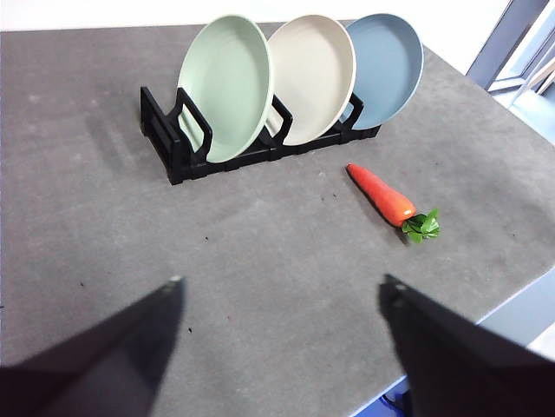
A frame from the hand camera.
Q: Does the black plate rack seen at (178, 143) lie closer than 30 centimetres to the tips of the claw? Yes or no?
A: no
